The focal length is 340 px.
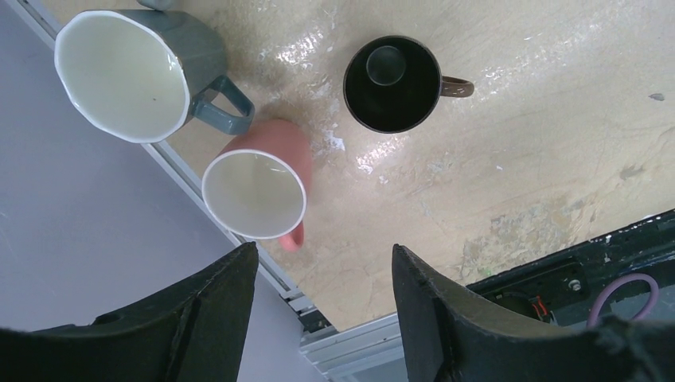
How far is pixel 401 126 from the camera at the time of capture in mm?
251

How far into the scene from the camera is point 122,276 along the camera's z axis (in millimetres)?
318

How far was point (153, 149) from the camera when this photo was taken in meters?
0.385

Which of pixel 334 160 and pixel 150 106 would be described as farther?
pixel 334 160

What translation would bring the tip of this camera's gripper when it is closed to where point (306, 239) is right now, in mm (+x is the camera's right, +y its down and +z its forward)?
(-36, 32, 269)

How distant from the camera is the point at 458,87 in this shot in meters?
0.245

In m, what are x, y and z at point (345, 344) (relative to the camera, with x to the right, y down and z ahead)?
(0.004, 0.224, 0.508)

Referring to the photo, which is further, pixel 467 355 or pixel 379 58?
pixel 379 58

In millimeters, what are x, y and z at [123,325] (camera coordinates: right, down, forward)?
(-42, 25, 65)

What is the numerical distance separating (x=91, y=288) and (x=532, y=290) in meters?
0.474

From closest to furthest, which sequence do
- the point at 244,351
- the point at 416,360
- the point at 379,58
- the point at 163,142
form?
the point at 416,360 < the point at 379,58 < the point at 163,142 < the point at 244,351

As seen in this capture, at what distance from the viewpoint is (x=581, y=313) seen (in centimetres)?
44.5

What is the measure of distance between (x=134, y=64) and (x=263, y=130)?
0.103 metres

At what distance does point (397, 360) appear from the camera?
520 mm

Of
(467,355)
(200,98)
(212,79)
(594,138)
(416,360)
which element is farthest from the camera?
(594,138)

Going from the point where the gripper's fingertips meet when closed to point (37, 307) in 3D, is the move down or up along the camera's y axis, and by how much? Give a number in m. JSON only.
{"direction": "down", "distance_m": 0.060}

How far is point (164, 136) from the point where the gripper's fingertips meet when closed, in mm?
155

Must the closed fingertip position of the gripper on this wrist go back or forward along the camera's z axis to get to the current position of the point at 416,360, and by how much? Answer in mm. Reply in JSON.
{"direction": "back", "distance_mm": 48}

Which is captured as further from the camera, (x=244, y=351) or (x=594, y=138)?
(x=244, y=351)

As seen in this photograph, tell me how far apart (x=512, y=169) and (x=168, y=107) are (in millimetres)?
327

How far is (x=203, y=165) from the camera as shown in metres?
0.373

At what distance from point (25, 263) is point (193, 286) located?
25.8 cm

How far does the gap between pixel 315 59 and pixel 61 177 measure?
25.3 cm

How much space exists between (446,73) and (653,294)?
1.242ft

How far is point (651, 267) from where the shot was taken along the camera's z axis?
1.323 feet

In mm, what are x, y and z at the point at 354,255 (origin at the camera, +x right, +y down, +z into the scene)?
(15, 77, 425)

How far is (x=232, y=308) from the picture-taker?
112 mm
